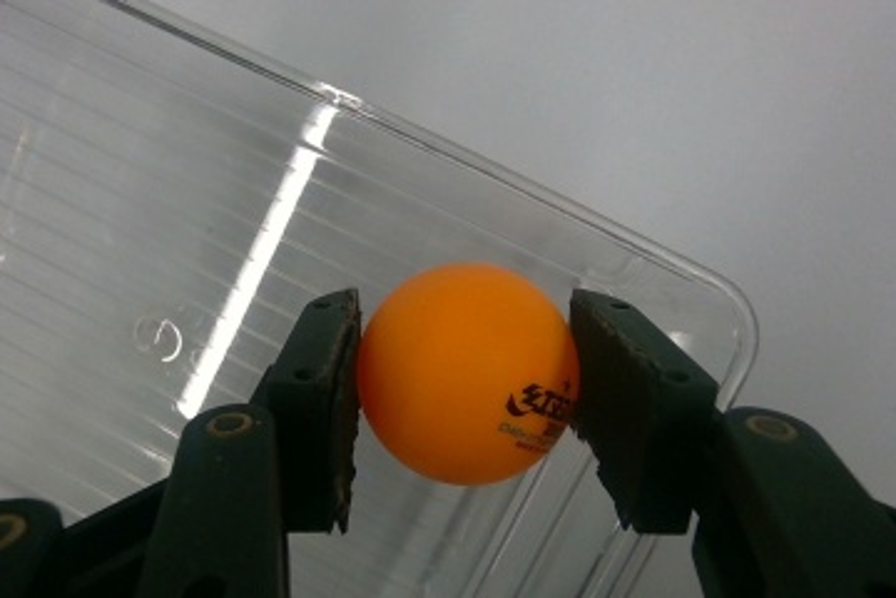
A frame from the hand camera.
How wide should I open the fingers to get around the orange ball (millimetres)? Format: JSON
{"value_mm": 35}

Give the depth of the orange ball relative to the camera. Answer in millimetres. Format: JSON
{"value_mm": 78}

